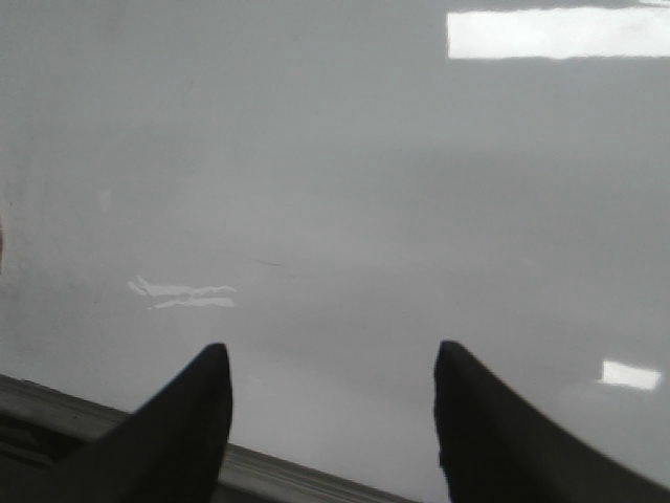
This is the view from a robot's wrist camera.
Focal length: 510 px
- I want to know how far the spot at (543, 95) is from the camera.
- 22.4 cm.
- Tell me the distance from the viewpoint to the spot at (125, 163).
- 28.7 cm.
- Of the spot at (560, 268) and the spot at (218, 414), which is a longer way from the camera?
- The spot at (560, 268).
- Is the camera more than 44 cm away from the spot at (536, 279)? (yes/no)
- No.
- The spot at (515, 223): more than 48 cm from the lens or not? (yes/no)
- No.
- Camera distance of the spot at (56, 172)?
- 30.1 cm.
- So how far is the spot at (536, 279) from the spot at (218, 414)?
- 16.4 cm.
